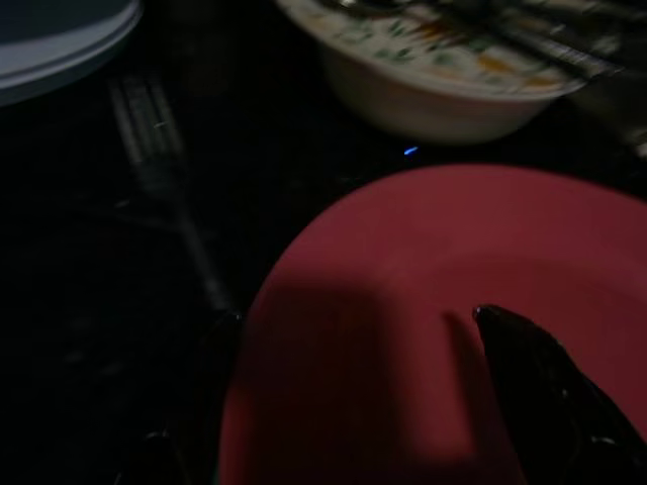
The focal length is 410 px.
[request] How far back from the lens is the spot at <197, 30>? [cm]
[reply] About 27.0 cm.
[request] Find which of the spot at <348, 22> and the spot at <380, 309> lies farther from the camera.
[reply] The spot at <348, 22>.
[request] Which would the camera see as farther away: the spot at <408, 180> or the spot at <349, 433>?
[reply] The spot at <408, 180>.
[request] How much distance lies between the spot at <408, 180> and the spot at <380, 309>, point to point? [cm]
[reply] About 5.5 cm.
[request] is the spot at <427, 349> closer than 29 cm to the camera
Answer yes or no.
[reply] Yes.
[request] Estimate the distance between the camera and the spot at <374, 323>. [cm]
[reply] About 13.4 cm.
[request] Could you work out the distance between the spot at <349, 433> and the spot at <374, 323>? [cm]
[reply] About 3.6 cm.
